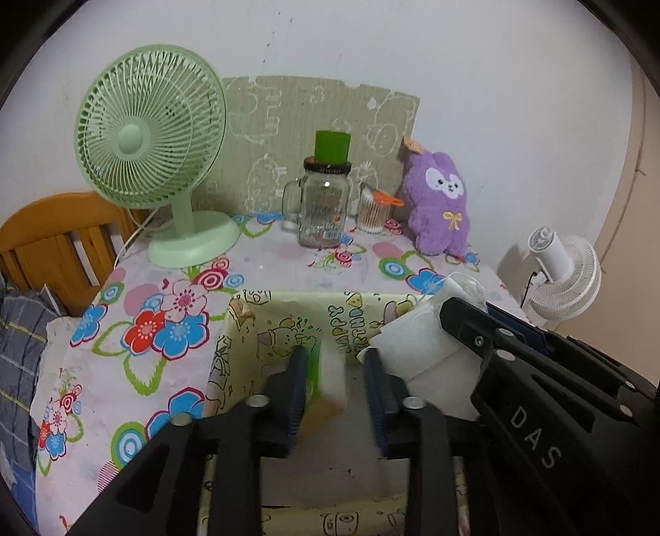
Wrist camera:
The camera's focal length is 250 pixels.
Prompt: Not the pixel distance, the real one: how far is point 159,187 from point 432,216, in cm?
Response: 42.6cm.

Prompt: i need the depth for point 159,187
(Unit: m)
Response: 0.233m.

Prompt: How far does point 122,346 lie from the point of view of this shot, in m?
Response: 0.220m.

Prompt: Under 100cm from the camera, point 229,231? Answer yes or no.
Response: Yes.

